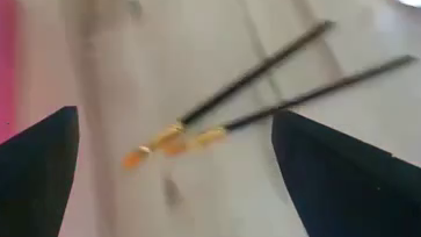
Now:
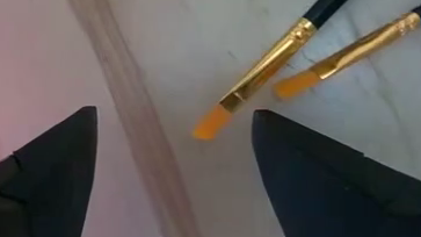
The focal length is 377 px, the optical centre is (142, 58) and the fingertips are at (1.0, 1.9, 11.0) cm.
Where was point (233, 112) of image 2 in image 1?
[145, 157]
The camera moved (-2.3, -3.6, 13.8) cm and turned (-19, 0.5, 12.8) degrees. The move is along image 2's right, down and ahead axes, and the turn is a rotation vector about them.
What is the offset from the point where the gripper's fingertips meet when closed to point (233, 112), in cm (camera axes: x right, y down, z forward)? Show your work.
Same point in image 1: (145, 157)
Lens distortion: small
Corrected for the turn = (145, 157) rotated by (19, -0.5, -12.8) degrees = (149, 28)
Shift in x = 149 - 233 = -84 px
Pixels from centre = 149 - 142 = 7 px
Depth = (focal length * move right - pixels from centre * move ahead) / shift = (377 * (-2.3) - 7 * 13.8) / (-84) = (-867.1 - 96.6) / (-84) = -963.7 / (-84) = 11.5 cm
Right of the camera = (x - centre x) * depth / focal length = (233 - 142) * 11.5 / 377 = 2.8 cm
Down from the camera = (y - centre y) * depth / focal length = (112 - 58) * 11.5 / 377 = 1.6 cm
Offset = (right, down, depth) - fingertips = (2.8, 1.6, 11.5) - (1.0, 1.9, 11.0) = (1.8, -0.3, 0.5) cm
Between the fingers? maybe
